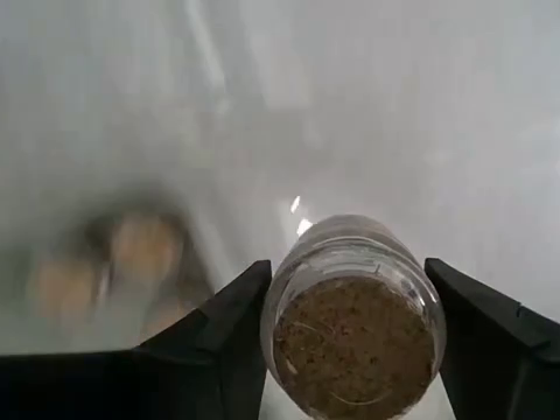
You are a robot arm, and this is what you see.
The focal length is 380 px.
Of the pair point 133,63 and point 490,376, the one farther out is point 133,63.
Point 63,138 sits 0.253 m from the camera.
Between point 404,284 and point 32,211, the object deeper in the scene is point 32,211.
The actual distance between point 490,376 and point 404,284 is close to 0.022 m.
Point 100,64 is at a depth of 0.244 m.
